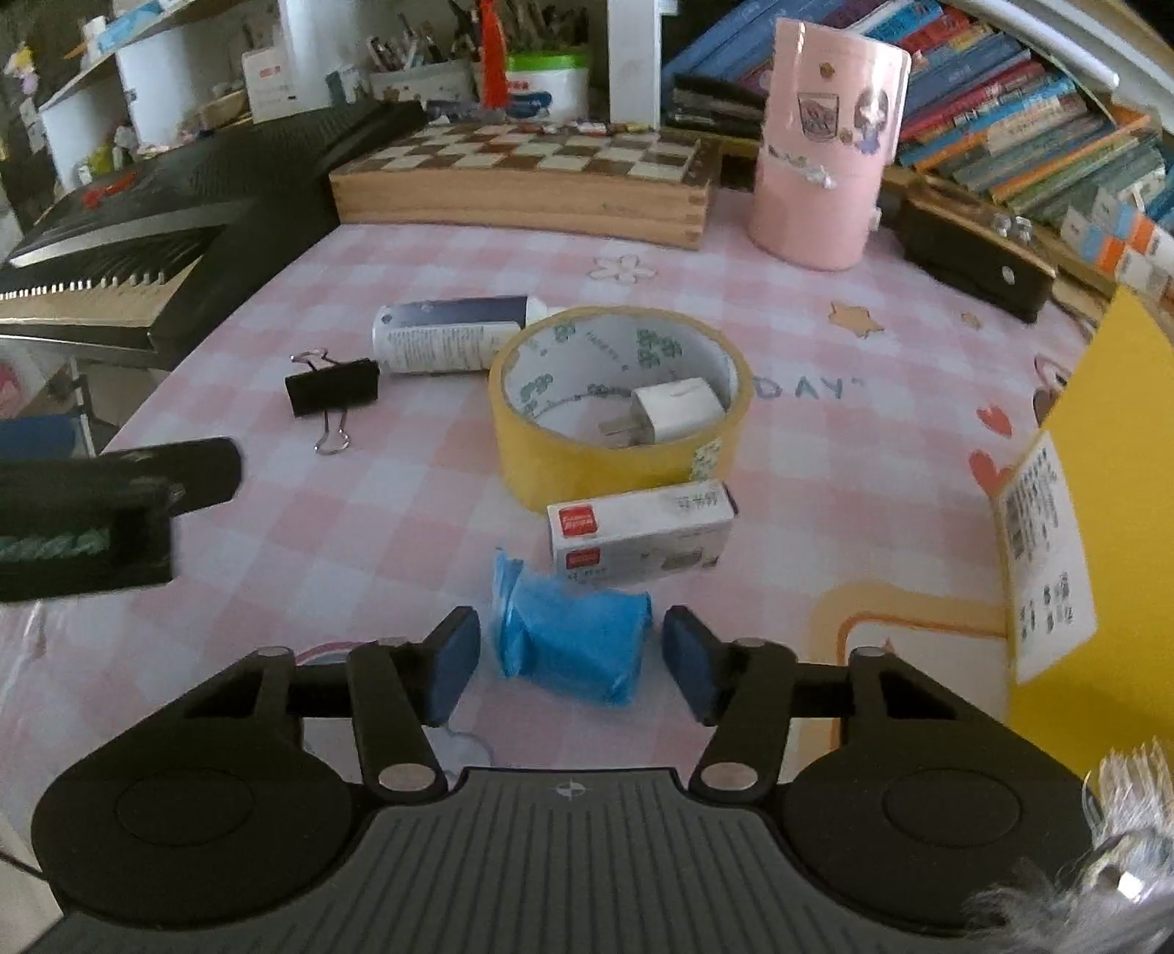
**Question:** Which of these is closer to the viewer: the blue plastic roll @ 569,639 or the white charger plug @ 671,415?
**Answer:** the blue plastic roll

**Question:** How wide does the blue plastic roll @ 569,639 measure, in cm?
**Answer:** ~4.4 cm

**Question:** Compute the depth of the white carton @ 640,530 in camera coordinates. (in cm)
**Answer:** ~15.7 cm

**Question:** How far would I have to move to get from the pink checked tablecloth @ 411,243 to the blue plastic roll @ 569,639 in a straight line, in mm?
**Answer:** ~315 mm

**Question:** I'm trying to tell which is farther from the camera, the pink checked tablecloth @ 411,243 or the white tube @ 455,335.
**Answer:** the pink checked tablecloth

